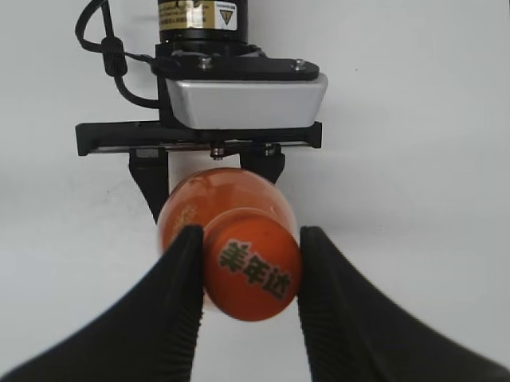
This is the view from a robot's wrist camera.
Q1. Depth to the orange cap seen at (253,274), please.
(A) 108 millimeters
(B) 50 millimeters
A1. (A) 108 millimeters

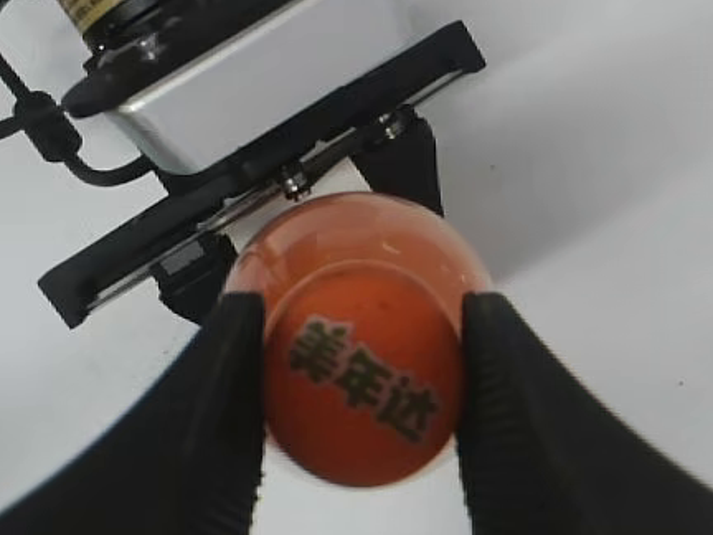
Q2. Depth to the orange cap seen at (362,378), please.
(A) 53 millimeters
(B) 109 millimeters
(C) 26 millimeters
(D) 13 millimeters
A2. (B) 109 millimeters

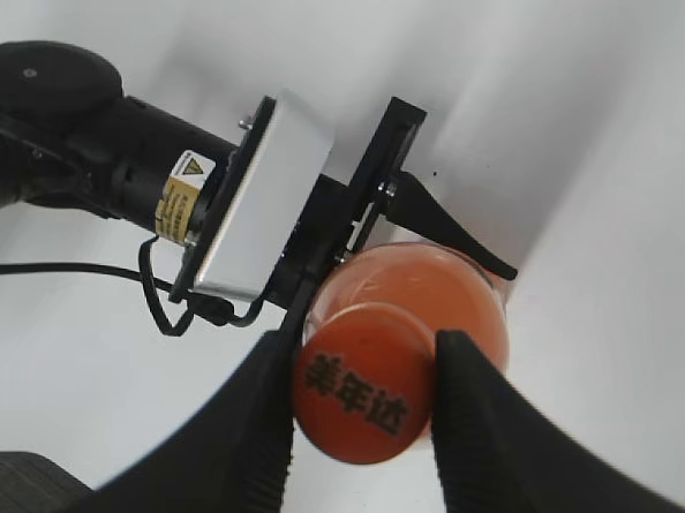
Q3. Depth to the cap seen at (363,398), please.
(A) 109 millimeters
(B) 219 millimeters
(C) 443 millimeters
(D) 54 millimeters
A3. (A) 109 millimeters

